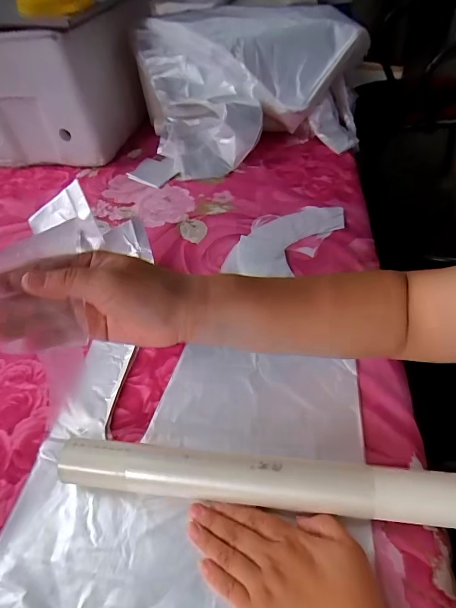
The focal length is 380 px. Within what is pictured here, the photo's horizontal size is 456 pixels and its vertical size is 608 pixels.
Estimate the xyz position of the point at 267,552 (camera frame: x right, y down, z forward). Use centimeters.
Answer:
(2.9, 18.6, 28.6)

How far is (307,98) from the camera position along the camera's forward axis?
2.333ft

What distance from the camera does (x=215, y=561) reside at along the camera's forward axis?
295 mm

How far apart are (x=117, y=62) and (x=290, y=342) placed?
67.8 centimetres

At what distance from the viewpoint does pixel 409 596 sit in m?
0.28

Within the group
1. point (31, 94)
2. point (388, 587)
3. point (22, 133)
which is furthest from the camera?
point (22, 133)

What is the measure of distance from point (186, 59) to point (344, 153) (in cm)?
34.8

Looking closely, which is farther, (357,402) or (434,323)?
(357,402)

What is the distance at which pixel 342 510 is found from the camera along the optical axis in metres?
0.30

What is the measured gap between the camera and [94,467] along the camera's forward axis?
335 mm

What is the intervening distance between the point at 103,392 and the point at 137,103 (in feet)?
2.14

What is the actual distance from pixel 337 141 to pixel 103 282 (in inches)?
26.13

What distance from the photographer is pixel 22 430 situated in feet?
1.29

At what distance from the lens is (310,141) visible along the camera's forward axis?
0.74 metres

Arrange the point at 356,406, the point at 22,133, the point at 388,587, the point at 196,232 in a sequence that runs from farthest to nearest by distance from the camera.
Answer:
the point at 22,133, the point at 196,232, the point at 356,406, the point at 388,587

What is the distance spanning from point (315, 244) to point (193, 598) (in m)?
0.43

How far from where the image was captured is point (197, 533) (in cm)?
31.2

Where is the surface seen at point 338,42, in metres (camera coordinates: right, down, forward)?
(0.208, -0.490, 0.706)

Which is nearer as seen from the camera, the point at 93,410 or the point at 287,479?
the point at 287,479

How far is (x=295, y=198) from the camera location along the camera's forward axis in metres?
0.63

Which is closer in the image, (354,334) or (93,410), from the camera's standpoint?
(354,334)

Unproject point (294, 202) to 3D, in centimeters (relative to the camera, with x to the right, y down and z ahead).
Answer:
(11.0, -16.8, 62.4)

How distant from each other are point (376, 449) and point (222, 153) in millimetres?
557
